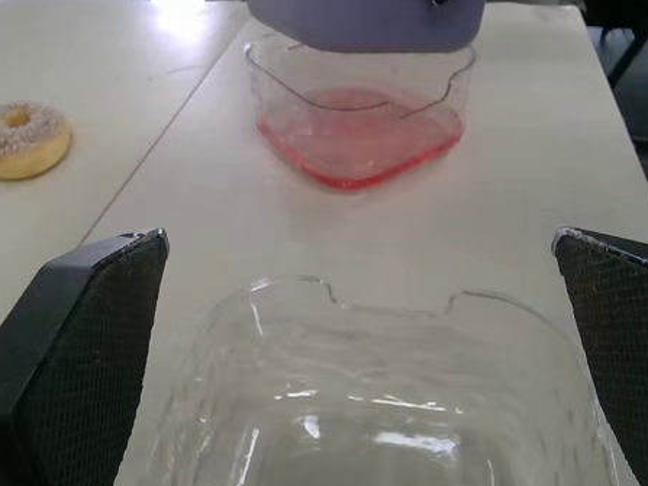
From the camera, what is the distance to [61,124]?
0.465 meters

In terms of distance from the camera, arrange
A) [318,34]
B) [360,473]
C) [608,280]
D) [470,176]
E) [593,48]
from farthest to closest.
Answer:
[593,48]
[470,176]
[318,34]
[360,473]
[608,280]

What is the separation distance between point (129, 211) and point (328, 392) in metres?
0.213

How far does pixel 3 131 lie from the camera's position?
438 mm

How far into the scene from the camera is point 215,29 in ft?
2.169

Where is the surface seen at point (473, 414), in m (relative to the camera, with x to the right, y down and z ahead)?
(0.071, 0.082, 0.280)

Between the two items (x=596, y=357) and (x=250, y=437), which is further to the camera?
(x=250, y=437)

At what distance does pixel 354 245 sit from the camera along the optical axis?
1.227ft

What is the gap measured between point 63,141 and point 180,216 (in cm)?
14.2

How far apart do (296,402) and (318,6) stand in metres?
0.218

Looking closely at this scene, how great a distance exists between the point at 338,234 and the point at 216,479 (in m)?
0.176

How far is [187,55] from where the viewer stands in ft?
1.983

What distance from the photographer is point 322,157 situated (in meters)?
0.396

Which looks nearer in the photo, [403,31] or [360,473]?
[360,473]

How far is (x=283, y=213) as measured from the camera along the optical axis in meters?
0.401

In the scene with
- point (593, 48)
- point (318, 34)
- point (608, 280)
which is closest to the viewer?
point (608, 280)

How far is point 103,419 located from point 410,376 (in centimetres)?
23.9

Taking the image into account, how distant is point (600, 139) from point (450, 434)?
11.72 inches

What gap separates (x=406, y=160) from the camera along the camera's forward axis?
423 millimetres

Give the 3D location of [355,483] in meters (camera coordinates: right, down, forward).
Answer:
(0.014, 0.105, 0.257)

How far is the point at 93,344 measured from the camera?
0.070 metres

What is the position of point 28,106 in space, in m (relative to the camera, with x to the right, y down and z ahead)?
(-0.252, -0.116, 0.469)
